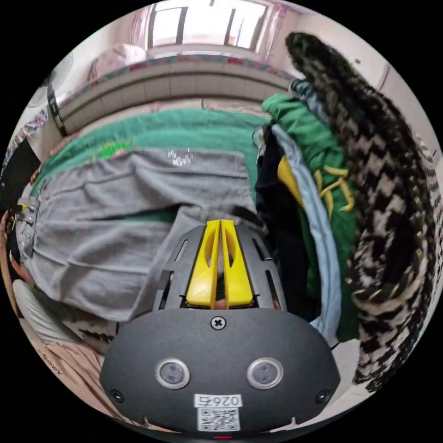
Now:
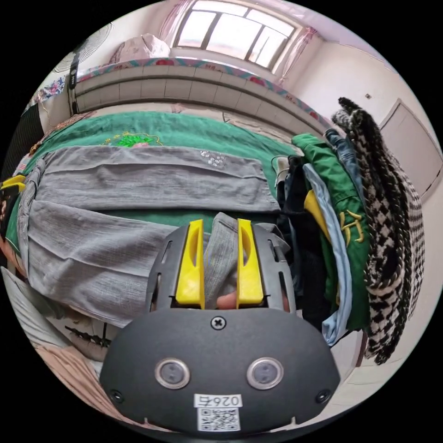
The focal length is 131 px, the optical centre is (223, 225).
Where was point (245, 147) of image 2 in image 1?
[223, 129]
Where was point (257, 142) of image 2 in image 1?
[237, 121]
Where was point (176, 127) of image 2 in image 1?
[152, 126]
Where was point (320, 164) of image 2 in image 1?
[285, 120]
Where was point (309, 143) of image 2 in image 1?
[274, 102]
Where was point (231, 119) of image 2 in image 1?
[211, 104]
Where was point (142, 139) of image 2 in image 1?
[121, 146]
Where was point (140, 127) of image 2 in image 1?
[119, 135]
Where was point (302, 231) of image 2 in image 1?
[276, 207]
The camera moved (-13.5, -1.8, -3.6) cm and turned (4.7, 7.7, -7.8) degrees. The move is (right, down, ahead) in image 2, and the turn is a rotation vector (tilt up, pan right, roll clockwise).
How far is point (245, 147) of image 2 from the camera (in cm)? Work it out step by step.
In image 1: (223, 129)
Lens distortion: too large to triangulate
Depth: about 63.2 cm
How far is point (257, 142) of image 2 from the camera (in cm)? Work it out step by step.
In image 1: (237, 121)
Lens distortion: too large to triangulate
Depth: about 69.6 cm
